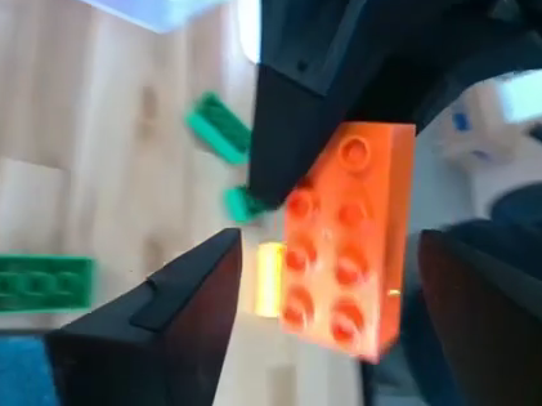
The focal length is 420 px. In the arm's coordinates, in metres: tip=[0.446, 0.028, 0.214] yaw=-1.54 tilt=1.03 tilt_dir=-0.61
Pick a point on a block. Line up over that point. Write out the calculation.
Block: pixel (18, 282)
Where the gripper would land: (67, 310)
Error right in the image ≈ -0.030 m
Error up in the image ≈ 0.013 m
Image right, in the arm's axes = (cos(yaw), sin(yaw)) = (cos(-1.54), sin(-1.54)) = (0.031, -1.000)
Image up, in the arm's axes = (-sin(yaw), cos(yaw)) = (1.000, 0.031)
Move = error right * image right + error up * image up = -0.030 * (0.031, -1.000) + 0.013 * (1.000, 0.031) = (0.012, 0.030) m
New position = tip + move = (0.446, 0.028) + (0.012, 0.030) = (0.458, 0.058) m
Distance to move = sqrt(0.012^2 + 0.030^2) = 0.032 m
Already lined up (within 0.02 m)? 0.032 >= 0.02, so no
